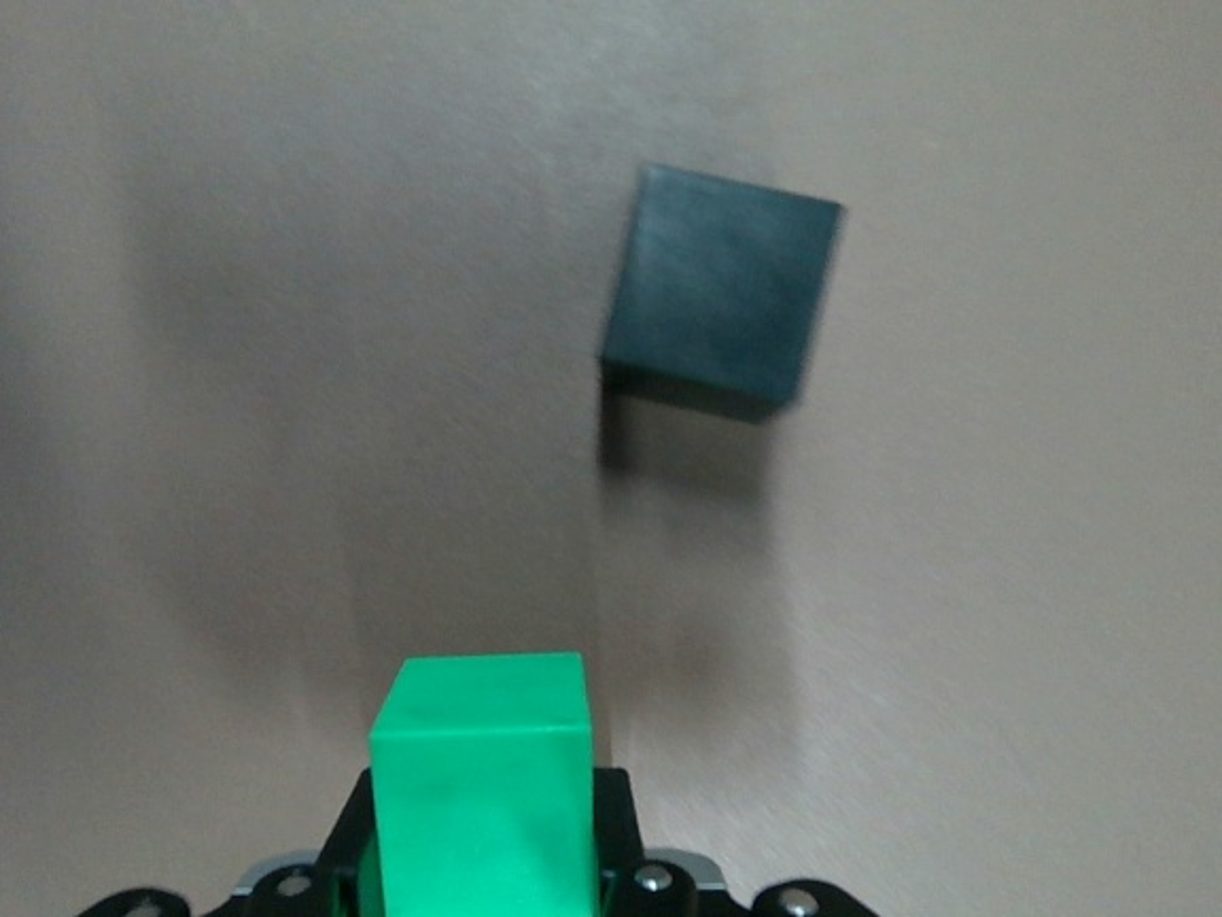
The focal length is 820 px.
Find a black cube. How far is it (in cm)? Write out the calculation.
Location: (724, 285)
Edge pixels: (623, 273), (815, 318)
Apparent size = √((815 - 623)² + (318 - 273)²) = 197 px
Real size ≈ 3.2 cm
Depth = focal length · real size / apparent size = 820 · 3.2 / 197 = 13.3 cm
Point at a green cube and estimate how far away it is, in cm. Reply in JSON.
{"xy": [484, 790], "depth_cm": 12.6}
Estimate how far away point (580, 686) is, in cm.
14.7
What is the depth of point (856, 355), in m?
0.166
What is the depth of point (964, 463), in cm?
16.5
